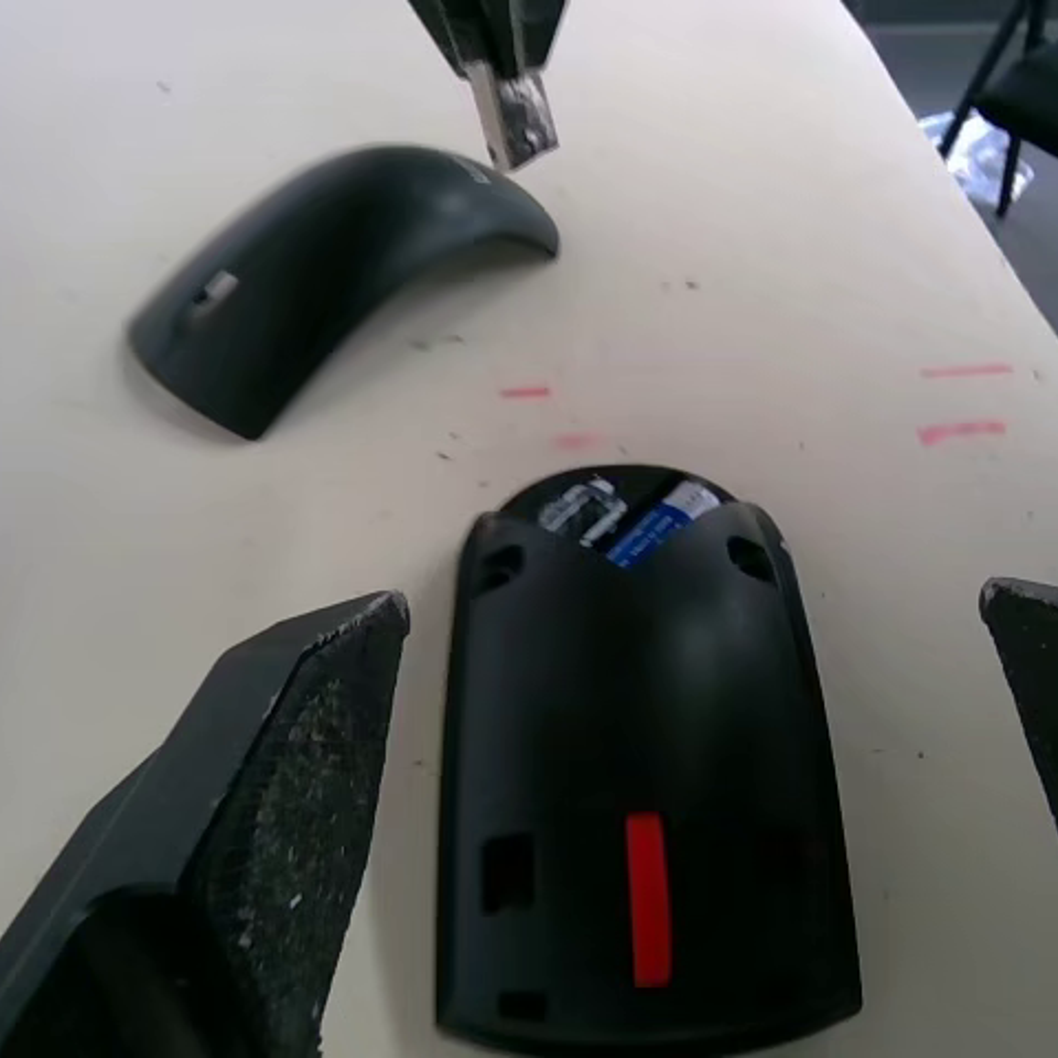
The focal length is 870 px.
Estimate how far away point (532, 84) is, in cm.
11.9
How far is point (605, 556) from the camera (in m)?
0.148
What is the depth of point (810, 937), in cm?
11.7
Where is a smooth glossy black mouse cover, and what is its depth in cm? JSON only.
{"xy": [646, 876], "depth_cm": 11.5}
